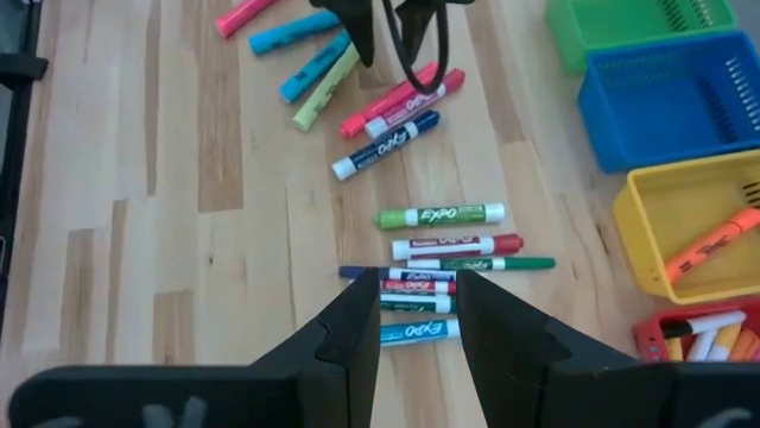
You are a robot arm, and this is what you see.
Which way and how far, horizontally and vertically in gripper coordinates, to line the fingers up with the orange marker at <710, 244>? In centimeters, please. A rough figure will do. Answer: right by 29 centimeters, down by 9 centimeters
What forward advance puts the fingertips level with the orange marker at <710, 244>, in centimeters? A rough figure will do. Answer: approximately 22 centimeters
